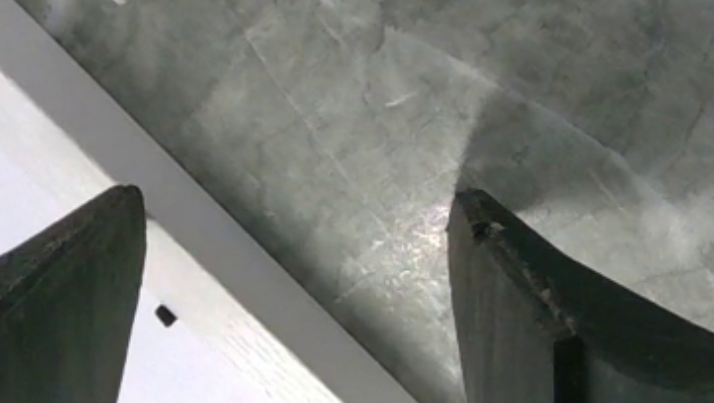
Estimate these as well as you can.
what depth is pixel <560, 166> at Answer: about 0.145 metres
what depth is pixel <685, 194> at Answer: about 0.142 metres
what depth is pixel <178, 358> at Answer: about 0.196 metres
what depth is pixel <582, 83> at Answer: about 0.135 metres
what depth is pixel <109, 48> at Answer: about 0.153 metres
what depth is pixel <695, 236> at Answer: about 0.147 metres
